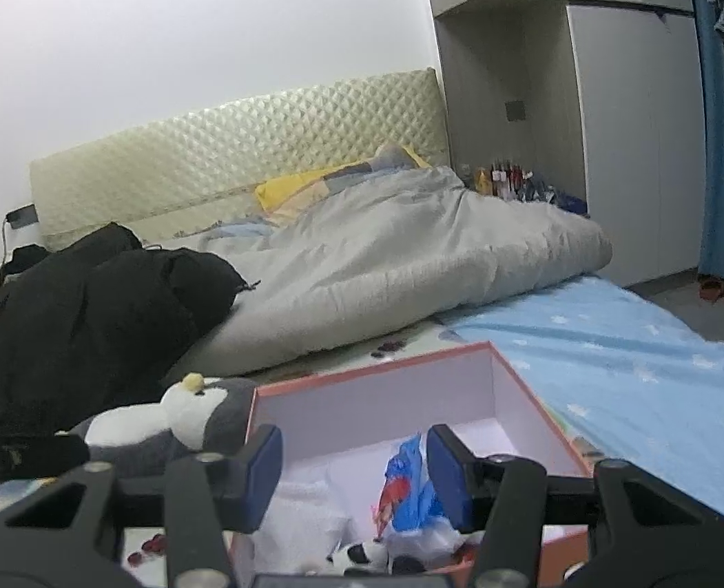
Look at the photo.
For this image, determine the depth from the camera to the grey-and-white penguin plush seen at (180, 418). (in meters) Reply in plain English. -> About 0.62 m from the camera.
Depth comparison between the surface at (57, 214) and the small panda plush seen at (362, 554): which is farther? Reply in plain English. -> The farther one is the surface at (57, 214).
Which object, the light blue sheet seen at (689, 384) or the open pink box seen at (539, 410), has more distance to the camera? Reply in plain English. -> Probably the light blue sheet.
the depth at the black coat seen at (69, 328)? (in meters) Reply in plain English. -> Maybe 0.77 m.
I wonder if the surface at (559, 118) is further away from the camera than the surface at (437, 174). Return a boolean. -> True
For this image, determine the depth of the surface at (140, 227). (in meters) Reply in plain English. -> The surface at (140, 227) sits about 1.99 m away.
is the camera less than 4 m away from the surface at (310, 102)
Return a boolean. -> True
